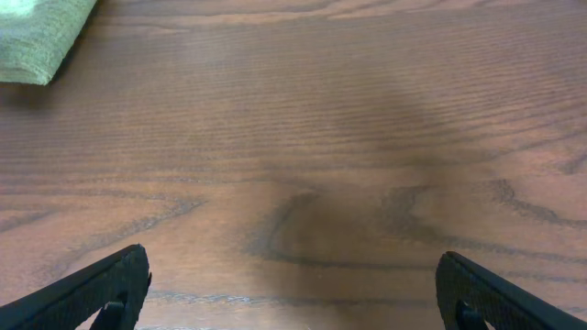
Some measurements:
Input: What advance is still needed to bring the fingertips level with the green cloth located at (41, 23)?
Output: 22.6 cm.
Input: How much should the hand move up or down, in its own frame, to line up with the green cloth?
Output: Up by 7.6 cm.
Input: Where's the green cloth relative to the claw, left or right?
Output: Left.
